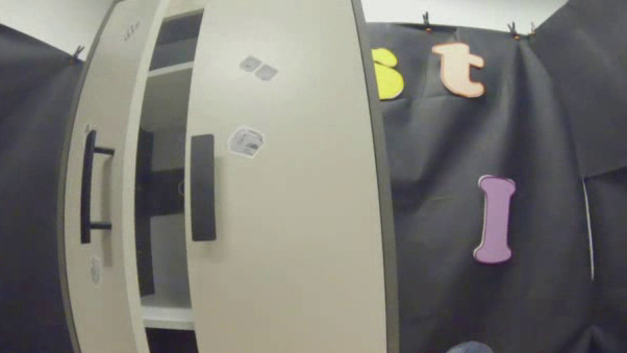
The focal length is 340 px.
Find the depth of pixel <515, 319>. 84.6 cm
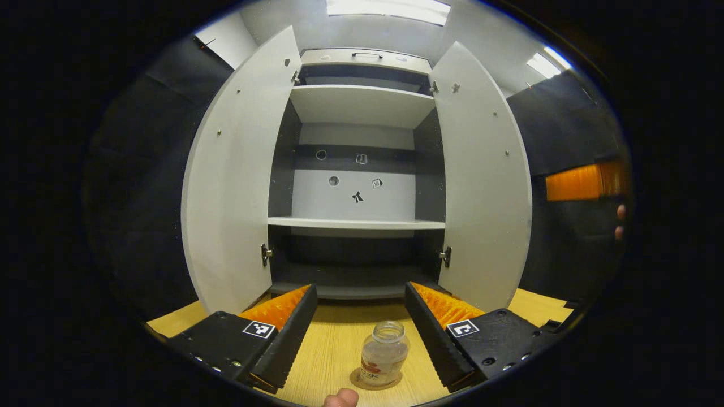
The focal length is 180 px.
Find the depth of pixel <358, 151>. 65.5 cm
